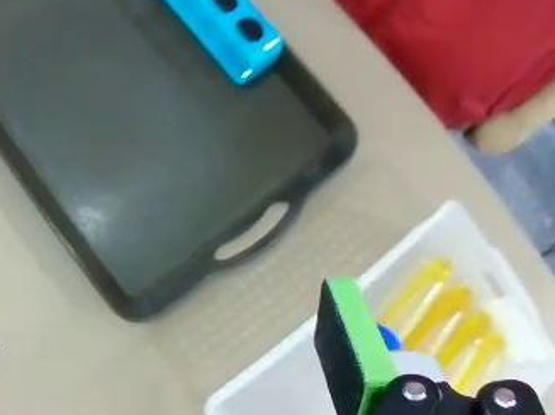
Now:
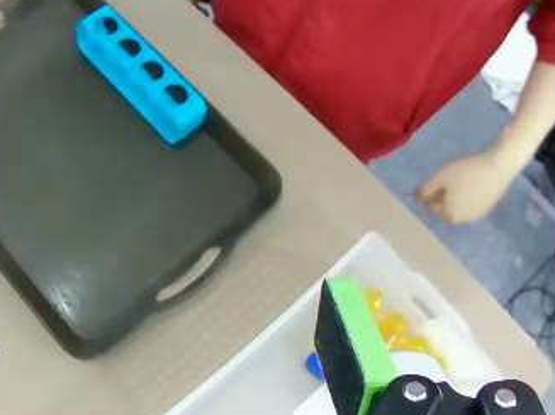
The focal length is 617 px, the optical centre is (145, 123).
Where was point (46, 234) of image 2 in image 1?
[97, 178]
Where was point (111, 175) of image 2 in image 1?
[171, 114]
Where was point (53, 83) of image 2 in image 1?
[109, 7]
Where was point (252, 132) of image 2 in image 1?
[325, 77]
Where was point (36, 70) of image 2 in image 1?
out of view
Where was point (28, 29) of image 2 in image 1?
out of view
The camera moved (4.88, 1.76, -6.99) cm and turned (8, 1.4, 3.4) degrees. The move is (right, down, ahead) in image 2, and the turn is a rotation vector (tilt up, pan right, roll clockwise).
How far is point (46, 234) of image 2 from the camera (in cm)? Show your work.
Match in image 1: (97, 178)
Lens distortion: small
With the camera's turn undone = (97, 178) rotated by (-8, -1.4, -3.4) degrees = (87, 270)
Parallax in x = 87 - 46 = 41 px
Pixels from centre = 87 - 145 = -58 px
Depth = (focal length * move right - pixels from centre * move ahead) / parallax = (617 * 4.88 - (-58) * (-6.99)) / 41 = (3010.96 - 405.42) / 41 = 2605.54 / 41 = 63.5 cm
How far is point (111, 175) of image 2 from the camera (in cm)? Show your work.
Match in image 1: (171, 114)
Lens distortion: small
With the camera's turn undone = (171, 114) rotated by (-8, -1.4, -3.4) degrees = (158, 199)
Parallax in x = 158 - 111 = 47 px
Pixels from centre = 158 - 145 = 13 px
Depth = (focal length * move right - pixels from centre * move ahead) / parallax = (617 * 4.88 - 13 * (-6.99)) / 47 = (3010.96 - (-90.87)) / 47 = 3101.83 / 47 = 66.0 cm
